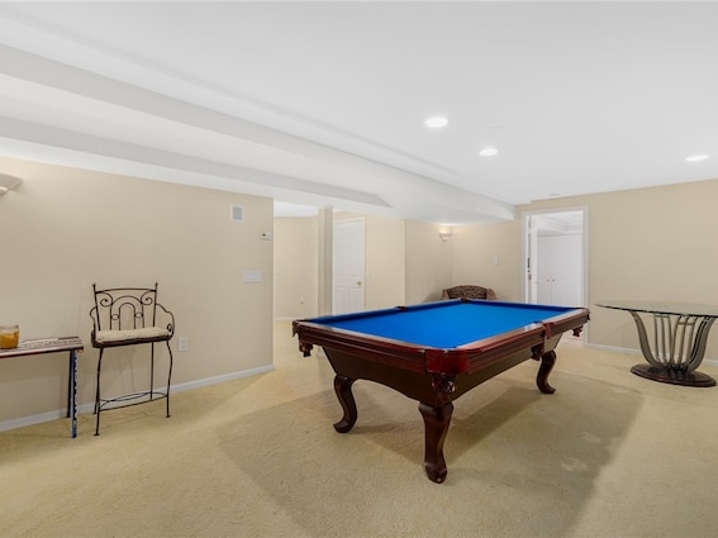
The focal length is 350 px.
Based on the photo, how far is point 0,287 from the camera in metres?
2.48

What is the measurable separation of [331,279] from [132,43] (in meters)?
3.16

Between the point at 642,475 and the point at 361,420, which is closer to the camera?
the point at 642,475

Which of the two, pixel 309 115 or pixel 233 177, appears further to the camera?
pixel 233 177

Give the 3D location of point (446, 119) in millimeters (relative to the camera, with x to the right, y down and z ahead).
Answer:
(623, -1067, 2478)

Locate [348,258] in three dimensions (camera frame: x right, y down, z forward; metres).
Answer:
(-0.20, -0.19, 6.65)

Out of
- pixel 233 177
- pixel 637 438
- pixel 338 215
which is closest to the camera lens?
pixel 637 438

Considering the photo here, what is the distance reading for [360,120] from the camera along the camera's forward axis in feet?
8.14

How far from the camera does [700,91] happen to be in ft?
6.85

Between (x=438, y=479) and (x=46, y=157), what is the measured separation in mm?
3391

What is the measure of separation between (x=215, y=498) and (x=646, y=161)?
15.0 feet

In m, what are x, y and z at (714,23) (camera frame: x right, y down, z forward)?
(1.55, -1.07, 1.52)

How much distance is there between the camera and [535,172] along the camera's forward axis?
3861 millimetres

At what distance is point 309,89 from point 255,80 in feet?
1.01

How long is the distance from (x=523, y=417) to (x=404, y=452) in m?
1.13

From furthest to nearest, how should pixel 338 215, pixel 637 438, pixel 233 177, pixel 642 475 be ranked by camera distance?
1. pixel 338 215
2. pixel 233 177
3. pixel 637 438
4. pixel 642 475

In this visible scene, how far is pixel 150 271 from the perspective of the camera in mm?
3124

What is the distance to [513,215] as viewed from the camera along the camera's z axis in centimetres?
577

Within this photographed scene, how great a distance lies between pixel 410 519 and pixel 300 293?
5883 millimetres

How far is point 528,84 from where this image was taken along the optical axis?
78.7 inches

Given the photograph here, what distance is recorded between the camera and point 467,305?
148 inches

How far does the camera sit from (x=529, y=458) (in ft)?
7.06

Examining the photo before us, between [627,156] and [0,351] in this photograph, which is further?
[627,156]
